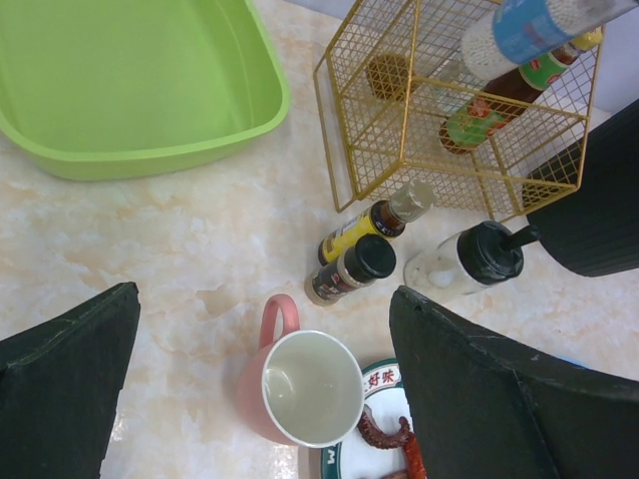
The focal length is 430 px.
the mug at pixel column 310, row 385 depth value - 0.371 m
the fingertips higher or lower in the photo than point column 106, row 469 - Higher
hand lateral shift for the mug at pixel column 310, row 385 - Right: 0.043 m
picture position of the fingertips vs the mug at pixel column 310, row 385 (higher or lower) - Higher
